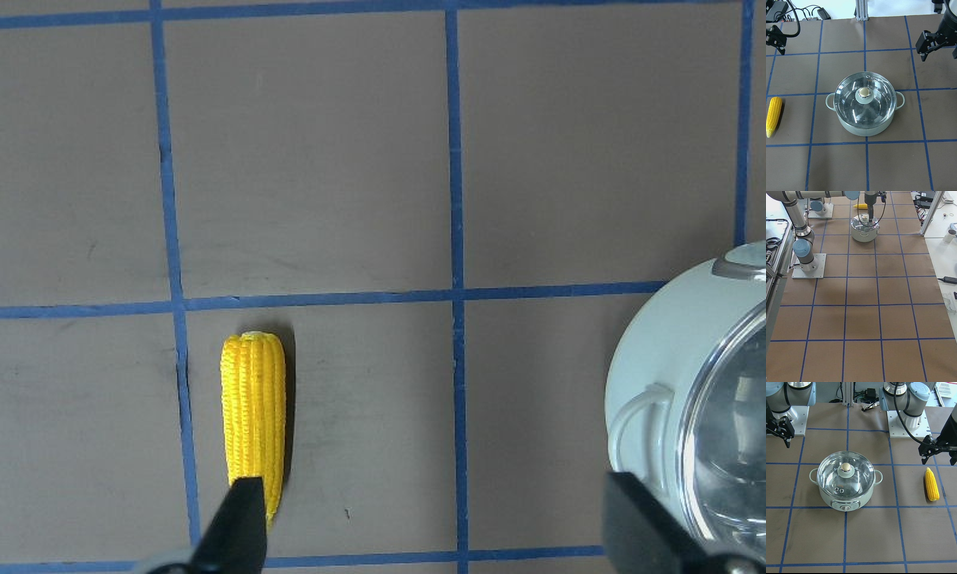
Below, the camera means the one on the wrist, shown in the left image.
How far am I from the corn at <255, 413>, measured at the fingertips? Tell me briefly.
roughly 30.2 cm
